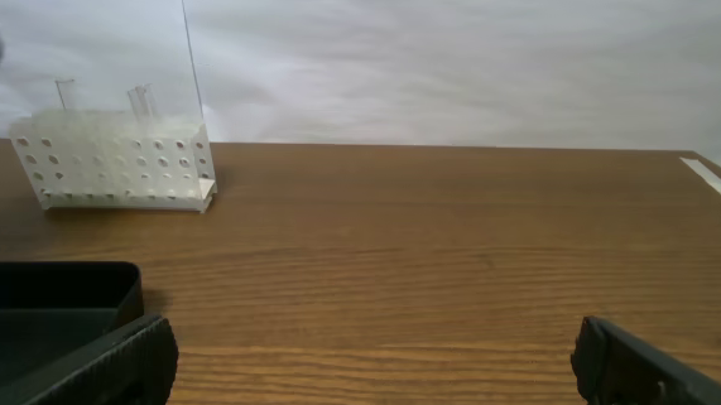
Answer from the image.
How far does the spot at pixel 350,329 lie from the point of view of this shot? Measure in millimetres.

The camera is 321 mm from the spot at pixel 350,329.

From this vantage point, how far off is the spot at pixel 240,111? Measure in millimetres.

Depth: 611 mm.

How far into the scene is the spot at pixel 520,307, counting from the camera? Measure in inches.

That's 13.7 in.

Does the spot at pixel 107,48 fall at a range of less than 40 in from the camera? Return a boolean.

true

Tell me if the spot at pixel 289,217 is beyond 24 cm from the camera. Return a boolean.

true

